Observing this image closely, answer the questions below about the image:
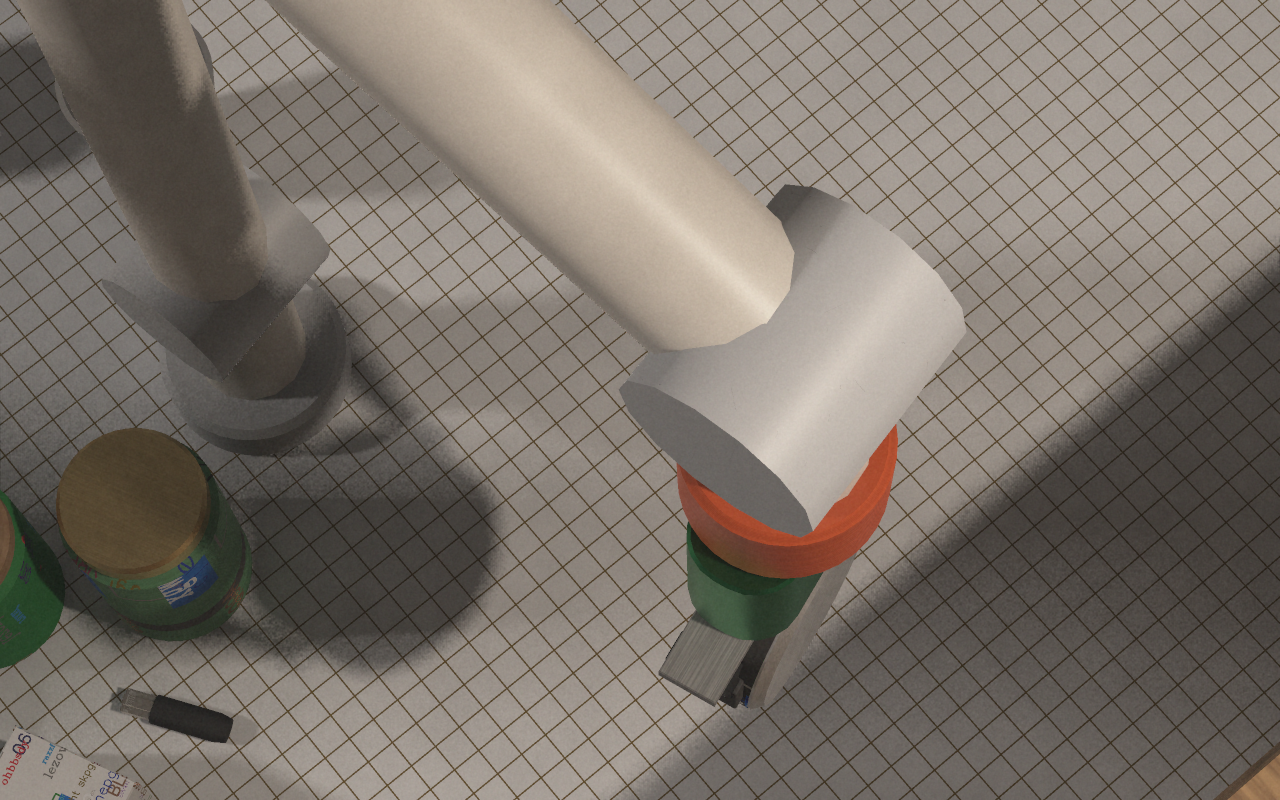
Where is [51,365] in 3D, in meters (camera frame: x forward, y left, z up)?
(1.409, 0.297, 0.017)

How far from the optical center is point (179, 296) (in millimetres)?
1223

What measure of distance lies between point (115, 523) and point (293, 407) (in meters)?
0.146

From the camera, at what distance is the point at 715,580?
0.918 meters

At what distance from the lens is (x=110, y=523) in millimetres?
1245

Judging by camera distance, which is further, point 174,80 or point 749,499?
point 174,80

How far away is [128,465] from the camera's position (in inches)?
49.32

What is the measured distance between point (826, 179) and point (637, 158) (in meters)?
0.674

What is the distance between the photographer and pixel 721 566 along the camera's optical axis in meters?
0.918

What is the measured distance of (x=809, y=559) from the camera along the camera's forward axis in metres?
0.895

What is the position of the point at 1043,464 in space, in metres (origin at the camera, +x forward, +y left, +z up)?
(1.392, -0.201, -0.032)

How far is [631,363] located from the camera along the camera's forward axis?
1.408m

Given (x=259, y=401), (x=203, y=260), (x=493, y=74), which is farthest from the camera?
(x=259, y=401)

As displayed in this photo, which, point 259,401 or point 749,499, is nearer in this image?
point 749,499

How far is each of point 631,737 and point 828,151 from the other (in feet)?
1.057

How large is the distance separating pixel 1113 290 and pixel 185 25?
1.893 feet

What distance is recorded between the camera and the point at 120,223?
1.431 metres

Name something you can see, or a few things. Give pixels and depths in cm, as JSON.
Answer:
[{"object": "jar", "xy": [154, 534], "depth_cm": 124.3}]
